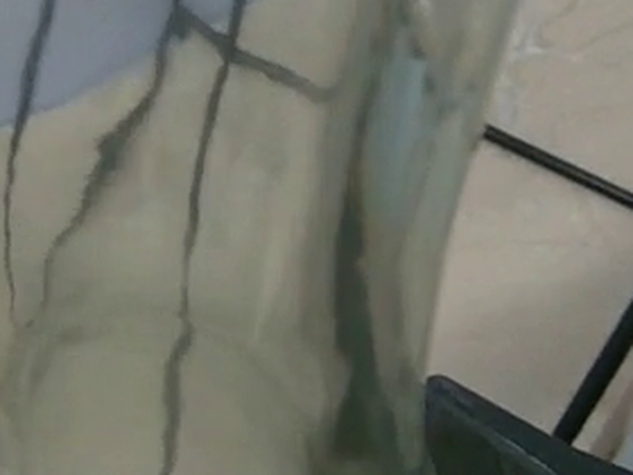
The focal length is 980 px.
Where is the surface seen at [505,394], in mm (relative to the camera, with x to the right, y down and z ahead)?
(56, 48, 321)

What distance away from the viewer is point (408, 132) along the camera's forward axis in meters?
0.35

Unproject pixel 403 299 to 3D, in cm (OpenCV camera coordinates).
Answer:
(2.7, 2.0, 33.7)

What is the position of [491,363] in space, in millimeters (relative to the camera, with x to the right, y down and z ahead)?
(53, 39, 324)

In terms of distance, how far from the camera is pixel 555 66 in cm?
36.1

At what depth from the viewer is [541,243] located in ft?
1.11

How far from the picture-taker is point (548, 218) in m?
0.34

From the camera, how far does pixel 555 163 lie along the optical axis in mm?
345

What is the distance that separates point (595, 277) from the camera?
0.33 meters

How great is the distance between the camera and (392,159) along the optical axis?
1.142ft

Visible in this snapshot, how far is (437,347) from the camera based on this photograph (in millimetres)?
327

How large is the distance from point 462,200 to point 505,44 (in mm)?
62

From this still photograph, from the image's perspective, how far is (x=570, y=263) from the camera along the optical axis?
1.100 feet
